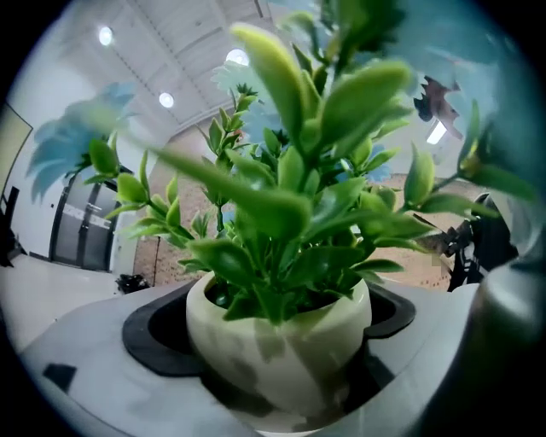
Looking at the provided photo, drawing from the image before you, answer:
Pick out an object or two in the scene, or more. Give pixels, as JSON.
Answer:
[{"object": "flower pot", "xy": [282, 345]}]

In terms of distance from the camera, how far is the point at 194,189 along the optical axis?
2309 millimetres

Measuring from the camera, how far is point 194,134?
3223 millimetres

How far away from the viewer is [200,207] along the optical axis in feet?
6.924

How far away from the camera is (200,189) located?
7.420 feet

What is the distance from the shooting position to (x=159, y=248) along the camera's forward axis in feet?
6.911

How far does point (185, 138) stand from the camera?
10.911 feet

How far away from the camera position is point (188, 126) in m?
3.678
